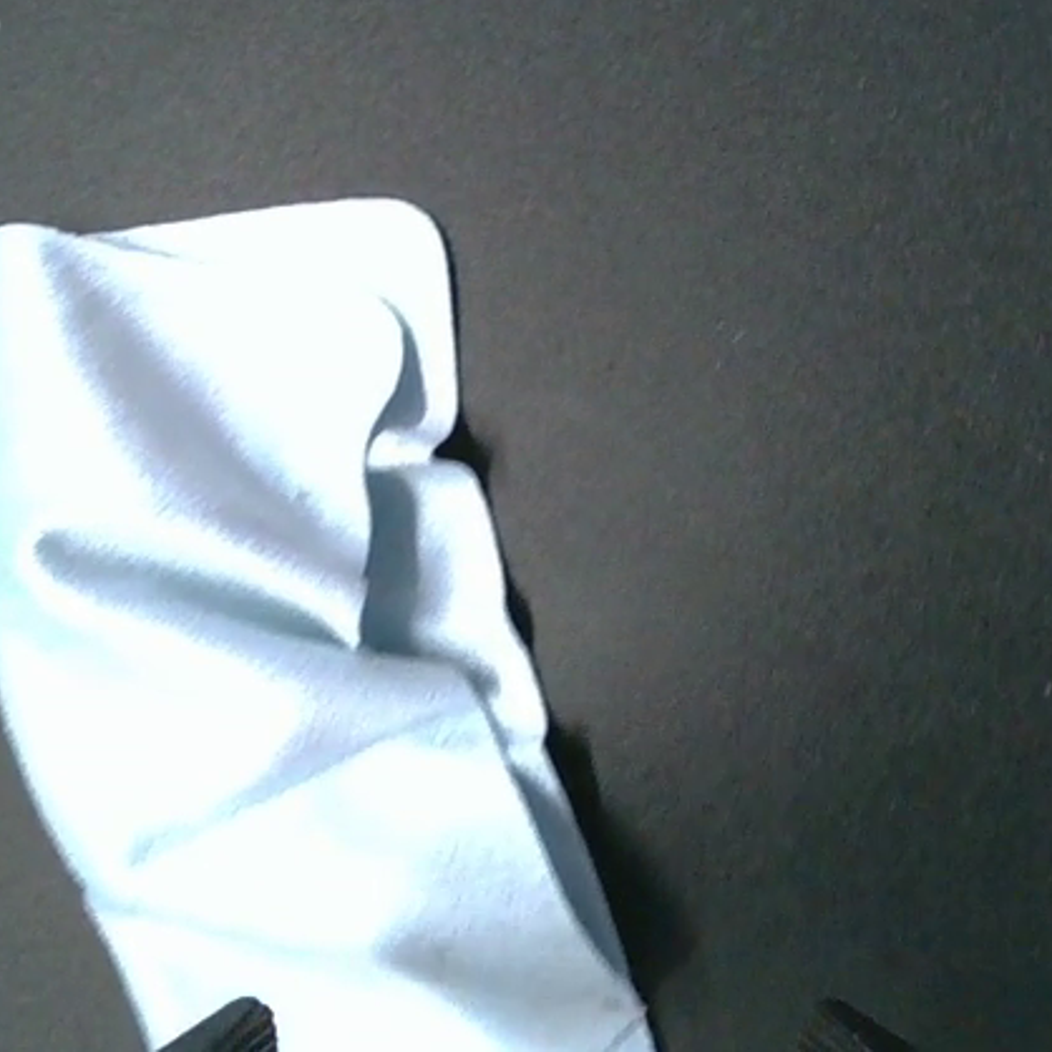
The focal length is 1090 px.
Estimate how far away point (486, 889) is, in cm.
12.4
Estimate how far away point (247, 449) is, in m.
0.133
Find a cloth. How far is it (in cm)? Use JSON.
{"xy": [260, 663], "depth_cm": 12.4}
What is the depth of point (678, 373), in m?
0.130
